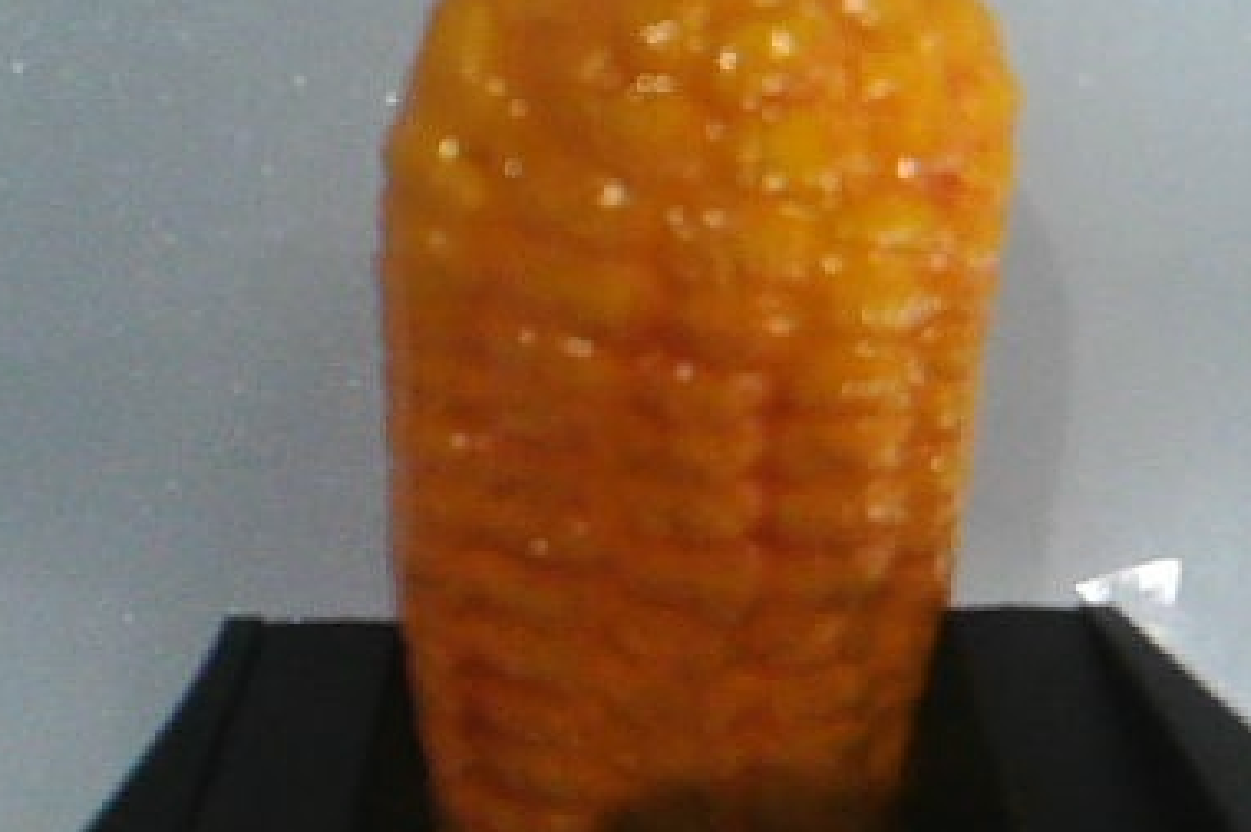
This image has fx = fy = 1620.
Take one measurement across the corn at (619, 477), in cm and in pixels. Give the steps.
True span ≈ 3.8 cm
Endpoints: (392, 469), (963, 491)
Apparent span = √((963 - 392)² + (491 - 469)²) = 571 px
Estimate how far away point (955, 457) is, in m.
0.108
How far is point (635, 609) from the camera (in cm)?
10.1
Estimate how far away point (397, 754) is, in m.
0.104
